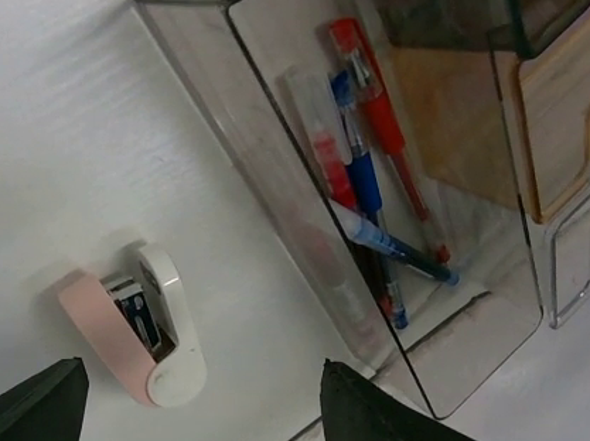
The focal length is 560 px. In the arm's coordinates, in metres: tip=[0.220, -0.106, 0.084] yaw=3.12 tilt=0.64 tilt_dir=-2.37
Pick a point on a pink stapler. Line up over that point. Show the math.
Pink stapler: pixel (142, 324)
Where the gripper would land: (120, 287)
Gap right in the picture ≈ 0.006 m
Gap up in the picture ≈ -0.015 m
Picture right, in the arm's axes = (cos(yaw), sin(yaw)) = (cos(3.12), sin(3.12)) = (-1.000, 0.022)
Picture up, in the arm's axes = (-sin(yaw), cos(yaw)) = (-0.022, -1.000)
Move = gap right × picture right + gap up × picture up = 0.006 × (-1.000, 0.022) + (-0.015) × (-0.022, -1.000) = (-0.006, 0.015) m
New position = tip + move = (0.220, -0.106) + (-0.006, 0.015) = (0.214, -0.091) m
Length of the move = √((-0.006)² + 0.015²) = 0.016 m
Lined up before moving (within 0.02 m)? 0.016 < 0.02, so yes
